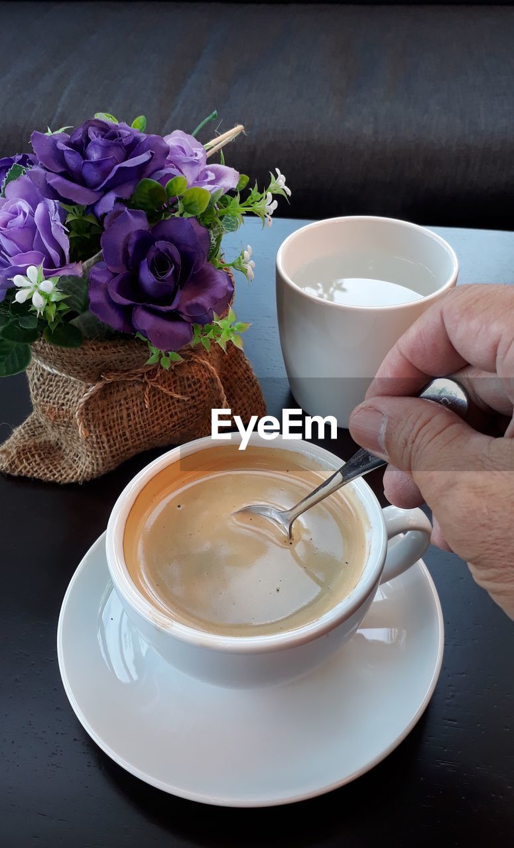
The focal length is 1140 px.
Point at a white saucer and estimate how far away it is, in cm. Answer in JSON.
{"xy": [247, 721], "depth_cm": 41.2}
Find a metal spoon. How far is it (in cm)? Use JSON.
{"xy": [359, 460], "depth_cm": 43.7}
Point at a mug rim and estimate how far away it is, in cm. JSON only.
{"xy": [245, 641], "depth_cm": 38.3}
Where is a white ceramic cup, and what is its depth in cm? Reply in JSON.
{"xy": [280, 644], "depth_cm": 38.3}
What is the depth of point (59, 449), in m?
0.519
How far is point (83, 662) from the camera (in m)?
0.428
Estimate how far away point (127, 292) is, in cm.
43.5
